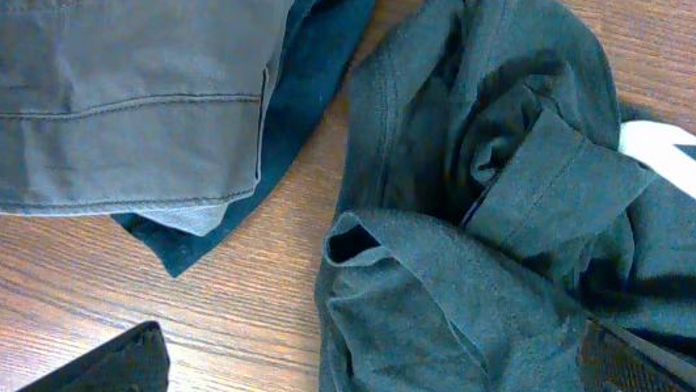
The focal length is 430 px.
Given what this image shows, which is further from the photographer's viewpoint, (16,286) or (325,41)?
(16,286)

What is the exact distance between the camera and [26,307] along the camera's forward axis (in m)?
0.246

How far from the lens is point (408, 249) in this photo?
0.163 meters

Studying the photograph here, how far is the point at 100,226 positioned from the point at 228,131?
0.135 metres

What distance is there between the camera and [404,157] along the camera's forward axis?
0.679 ft

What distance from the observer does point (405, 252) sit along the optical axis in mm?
163

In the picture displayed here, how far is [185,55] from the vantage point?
0.479 ft

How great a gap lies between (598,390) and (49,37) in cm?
21.4

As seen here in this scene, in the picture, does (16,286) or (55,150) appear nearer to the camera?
(55,150)

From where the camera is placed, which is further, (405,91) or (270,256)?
(270,256)

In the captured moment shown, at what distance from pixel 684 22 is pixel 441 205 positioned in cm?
16.4

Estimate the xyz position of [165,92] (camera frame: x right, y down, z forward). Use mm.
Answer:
(-62, -35, 148)

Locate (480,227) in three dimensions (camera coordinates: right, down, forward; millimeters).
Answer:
(59, 14, 185)

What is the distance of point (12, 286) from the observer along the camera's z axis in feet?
0.812

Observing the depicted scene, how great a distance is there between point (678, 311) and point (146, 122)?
0.247 m

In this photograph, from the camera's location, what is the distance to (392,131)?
0.203m

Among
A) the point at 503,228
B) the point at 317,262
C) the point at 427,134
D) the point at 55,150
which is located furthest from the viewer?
the point at 317,262

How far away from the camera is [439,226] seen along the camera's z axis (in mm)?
167

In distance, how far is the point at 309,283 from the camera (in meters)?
0.230

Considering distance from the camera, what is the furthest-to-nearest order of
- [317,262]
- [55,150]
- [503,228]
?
[317,262], [503,228], [55,150]

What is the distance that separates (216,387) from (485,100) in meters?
0.204

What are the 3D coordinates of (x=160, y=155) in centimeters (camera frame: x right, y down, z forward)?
(-6.5, -1.4, 15.2)

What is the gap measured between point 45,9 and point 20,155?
5.9cm
